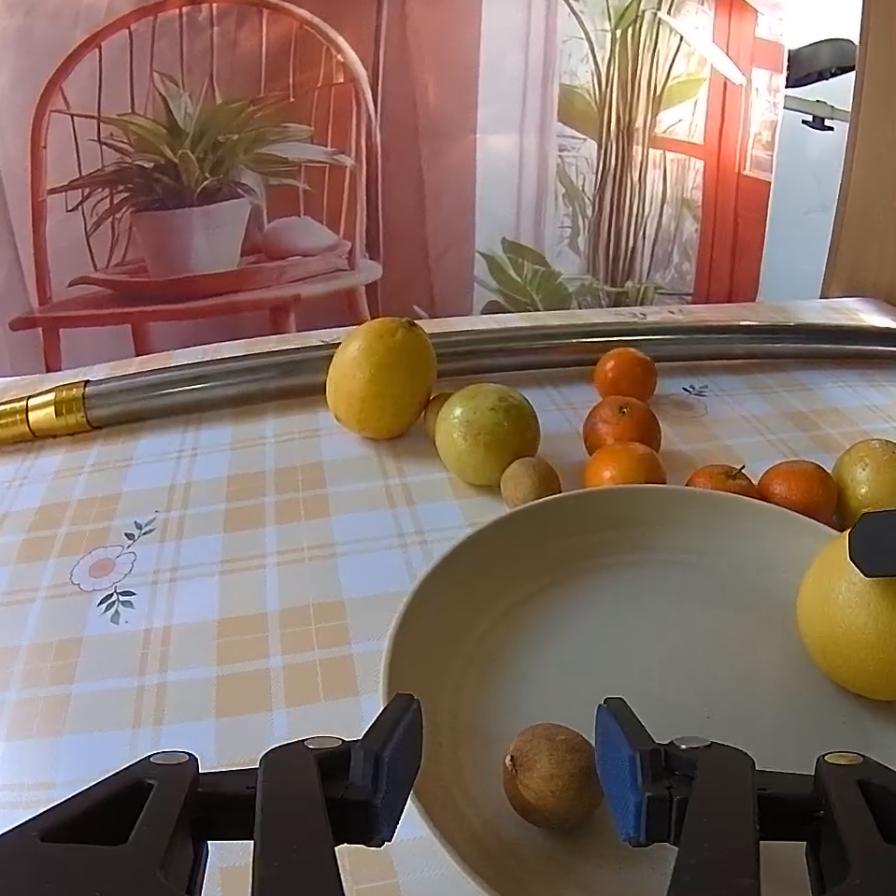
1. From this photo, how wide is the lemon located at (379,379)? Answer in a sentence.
Edge to edge, the lemon located at (379,379) spans 5.2 centimeters.
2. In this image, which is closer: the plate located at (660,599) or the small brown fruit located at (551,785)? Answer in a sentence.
For the plate located at (660,599) versus the small brown fruit located at (551,785), closer to the camera is the small brown fruit.
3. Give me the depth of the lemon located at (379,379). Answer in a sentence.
The distance from the camera to the lemon located at (379,379) is 32.4 centimeters.
